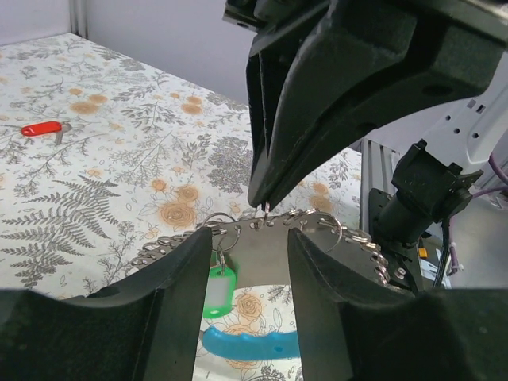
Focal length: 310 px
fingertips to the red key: 40.9 centimetres.
